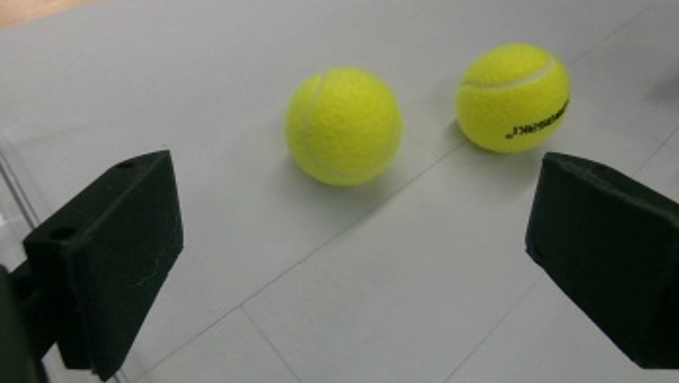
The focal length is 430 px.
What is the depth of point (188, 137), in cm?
27.2
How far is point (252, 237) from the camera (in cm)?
23.3
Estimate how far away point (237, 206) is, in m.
0.244
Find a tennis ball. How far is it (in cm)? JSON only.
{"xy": [344, 127], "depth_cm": 21.3}
